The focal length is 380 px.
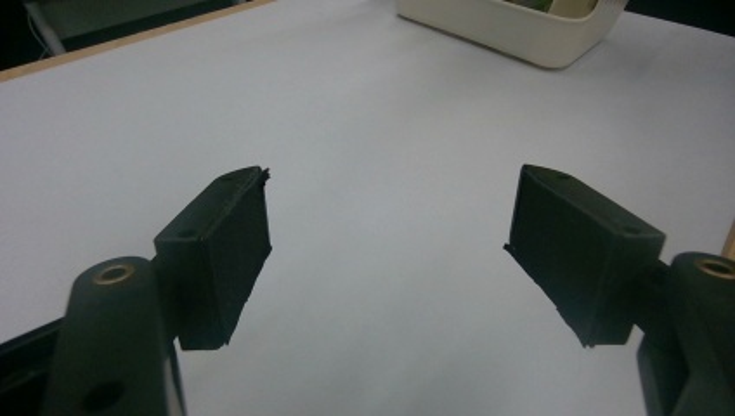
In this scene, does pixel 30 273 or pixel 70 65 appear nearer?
pixel 30 273

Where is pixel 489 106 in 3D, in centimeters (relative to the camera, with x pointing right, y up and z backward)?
(10.4, 8.7, -32.0)

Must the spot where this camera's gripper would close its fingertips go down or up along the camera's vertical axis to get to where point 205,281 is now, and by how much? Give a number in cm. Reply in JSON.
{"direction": "down", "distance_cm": 1.9}

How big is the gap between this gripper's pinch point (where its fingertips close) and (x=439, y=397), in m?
0.10

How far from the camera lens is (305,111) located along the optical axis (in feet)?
1.01

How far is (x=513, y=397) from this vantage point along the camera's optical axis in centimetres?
16.1

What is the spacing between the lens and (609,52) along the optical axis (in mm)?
397

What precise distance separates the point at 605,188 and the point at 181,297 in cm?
26.8

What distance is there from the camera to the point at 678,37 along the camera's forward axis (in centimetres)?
42.9

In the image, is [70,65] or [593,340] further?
[70,65]

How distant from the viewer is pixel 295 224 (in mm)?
225

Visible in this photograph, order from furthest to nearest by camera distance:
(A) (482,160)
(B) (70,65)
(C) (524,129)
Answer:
1. (B) (70,65)
2. (C) (524,129)
3. (A) (482,160)

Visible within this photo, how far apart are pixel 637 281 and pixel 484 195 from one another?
6.81 inches

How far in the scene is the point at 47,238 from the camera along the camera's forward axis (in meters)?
0.21

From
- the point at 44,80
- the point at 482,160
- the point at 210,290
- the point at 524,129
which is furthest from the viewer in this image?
the point at 44,80

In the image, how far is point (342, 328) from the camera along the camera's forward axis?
7.09 inches

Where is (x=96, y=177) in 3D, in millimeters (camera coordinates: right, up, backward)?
(-182, 21, -250)

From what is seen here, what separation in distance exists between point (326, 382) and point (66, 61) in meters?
0.41

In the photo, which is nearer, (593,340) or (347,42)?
(593,340)

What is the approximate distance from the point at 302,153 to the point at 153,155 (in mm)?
106

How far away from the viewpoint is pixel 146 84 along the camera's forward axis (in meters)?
0.34

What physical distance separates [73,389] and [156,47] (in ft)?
1.40

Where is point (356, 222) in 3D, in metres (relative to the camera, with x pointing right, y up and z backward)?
(-0.007, -0.009, -0.227)

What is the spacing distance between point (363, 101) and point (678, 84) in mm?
304

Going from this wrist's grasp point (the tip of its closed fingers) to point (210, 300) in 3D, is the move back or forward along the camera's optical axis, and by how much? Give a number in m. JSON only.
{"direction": "back", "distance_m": 0.031}

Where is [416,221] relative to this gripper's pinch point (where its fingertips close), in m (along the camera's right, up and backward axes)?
(0.025, -0.012, -0.121)

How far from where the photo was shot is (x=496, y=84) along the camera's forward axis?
0.35 metres
